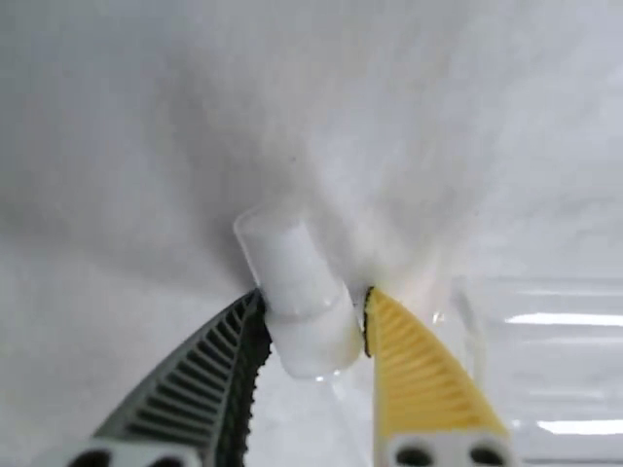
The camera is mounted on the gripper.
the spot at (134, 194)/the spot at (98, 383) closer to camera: the spot at (134, 194)
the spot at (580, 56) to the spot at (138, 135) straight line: 4.4 inches
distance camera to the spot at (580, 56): 4.2 inches
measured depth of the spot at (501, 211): 4.9 inches
